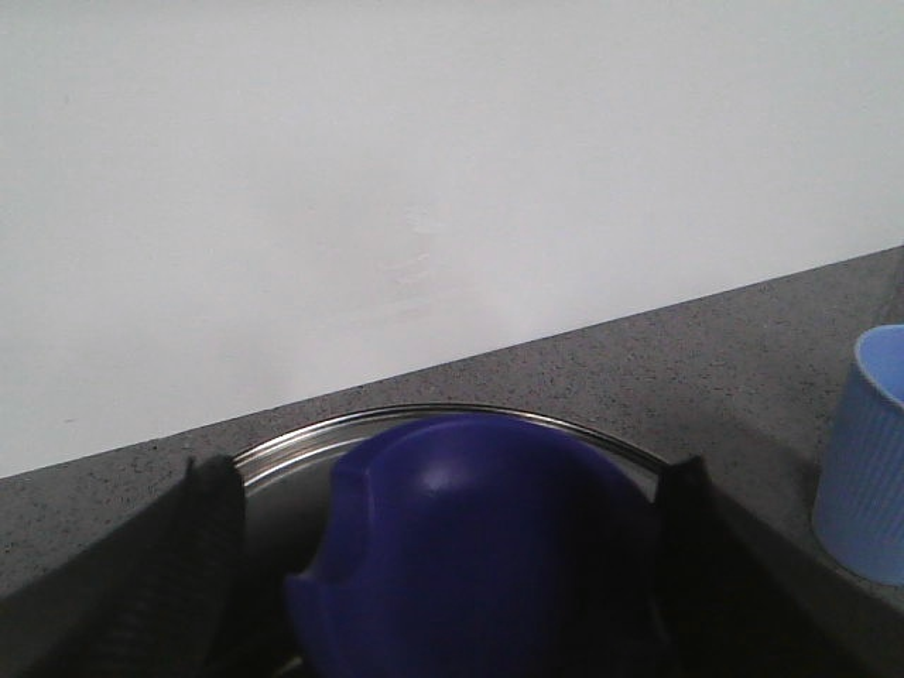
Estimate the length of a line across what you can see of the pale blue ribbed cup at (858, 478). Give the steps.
True span ≈ 11.6 cm
Edges: (858, 338), (858, 574)
Apparent span = 574 - 338 = 236 px
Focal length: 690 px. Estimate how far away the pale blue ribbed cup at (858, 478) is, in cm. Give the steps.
Distance from the camera = focal length × true span / apparent span = 690 × 11.6 / 236 = 33.9 cm
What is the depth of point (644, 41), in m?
0.396
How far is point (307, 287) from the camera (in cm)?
38.1
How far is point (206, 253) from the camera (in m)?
0.345
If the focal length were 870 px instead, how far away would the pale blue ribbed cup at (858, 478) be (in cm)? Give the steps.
Distance from the camera = focal length × true span / apparent span = 870 × 11.6 / 236 = 42.8 cm
